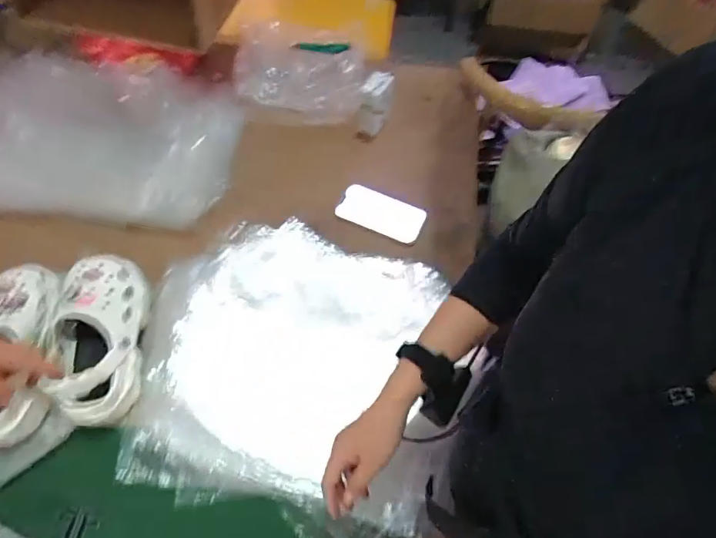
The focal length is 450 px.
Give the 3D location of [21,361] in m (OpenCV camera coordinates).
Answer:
(-0.434, 0.120, 0.586)

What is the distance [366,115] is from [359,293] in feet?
1.26

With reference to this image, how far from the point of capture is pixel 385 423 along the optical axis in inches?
18.40

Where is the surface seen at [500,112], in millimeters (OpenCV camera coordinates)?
(322, -351, 1024)

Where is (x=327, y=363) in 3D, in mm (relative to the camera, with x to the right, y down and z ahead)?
(-44, 138, 663)

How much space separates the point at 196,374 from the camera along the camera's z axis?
2.069 ft

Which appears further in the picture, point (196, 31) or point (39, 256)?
point (196, 31)

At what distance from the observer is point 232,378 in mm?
636

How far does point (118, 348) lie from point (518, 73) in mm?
1109

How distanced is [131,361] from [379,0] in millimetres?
1031

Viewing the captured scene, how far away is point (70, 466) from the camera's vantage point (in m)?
0.65

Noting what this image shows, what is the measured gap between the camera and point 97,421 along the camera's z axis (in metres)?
0.62

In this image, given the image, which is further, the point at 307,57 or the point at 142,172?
the point at 307,57

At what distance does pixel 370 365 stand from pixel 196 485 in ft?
0.92

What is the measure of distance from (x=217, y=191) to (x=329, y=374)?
41.4 cm

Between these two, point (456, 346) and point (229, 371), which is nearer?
point (456, 346)

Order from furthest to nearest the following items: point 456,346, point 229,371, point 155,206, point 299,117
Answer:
point 299,117, point 155,206, point 229,371, point 456,346

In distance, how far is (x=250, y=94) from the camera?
3.124 feet

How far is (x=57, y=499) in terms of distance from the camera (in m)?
0.63

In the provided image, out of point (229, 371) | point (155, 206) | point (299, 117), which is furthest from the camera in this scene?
point (299, 117)

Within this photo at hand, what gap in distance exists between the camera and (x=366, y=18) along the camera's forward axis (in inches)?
46.53

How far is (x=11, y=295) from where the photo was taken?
674 millimetres

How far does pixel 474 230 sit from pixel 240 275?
42.9 centimetres
